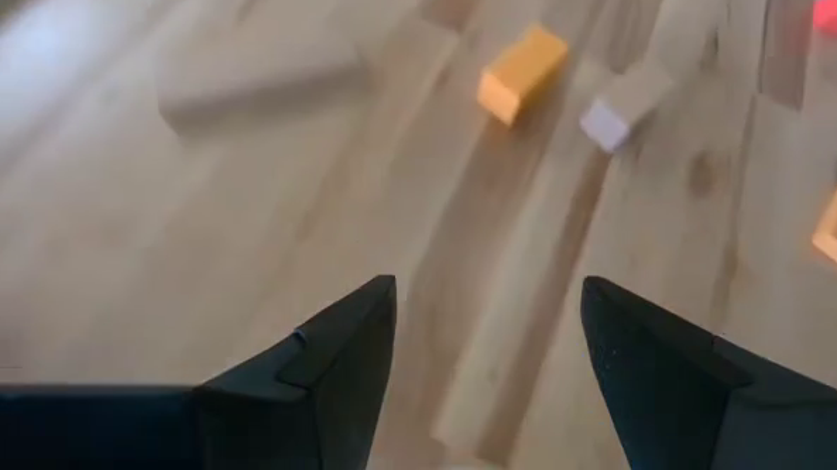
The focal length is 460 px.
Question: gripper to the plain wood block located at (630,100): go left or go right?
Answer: right

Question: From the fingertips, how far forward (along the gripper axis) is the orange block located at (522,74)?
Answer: 209 mm

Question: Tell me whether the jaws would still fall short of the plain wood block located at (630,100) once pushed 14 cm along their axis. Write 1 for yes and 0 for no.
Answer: 1

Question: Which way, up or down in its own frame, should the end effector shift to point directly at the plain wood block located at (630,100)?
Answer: up

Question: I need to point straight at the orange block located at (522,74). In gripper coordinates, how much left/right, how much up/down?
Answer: right by 32 mm and up by 44 mm

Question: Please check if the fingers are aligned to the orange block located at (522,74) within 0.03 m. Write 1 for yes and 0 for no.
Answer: 0

